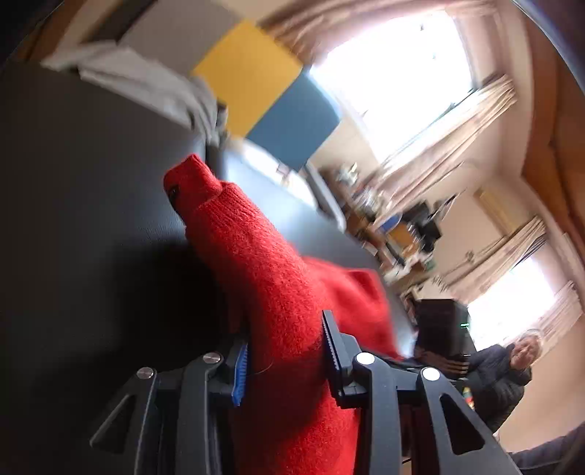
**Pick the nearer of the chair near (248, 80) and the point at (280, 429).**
the point at (280, 429)

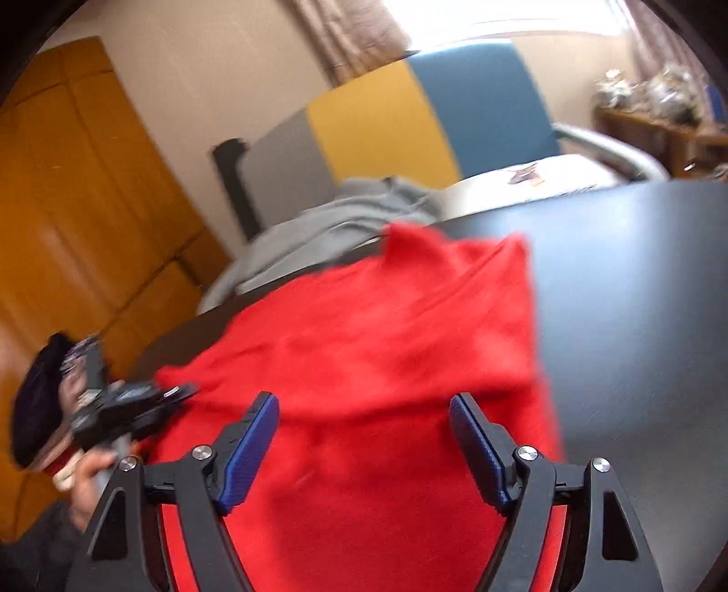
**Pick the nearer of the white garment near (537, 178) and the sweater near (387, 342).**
the sweater

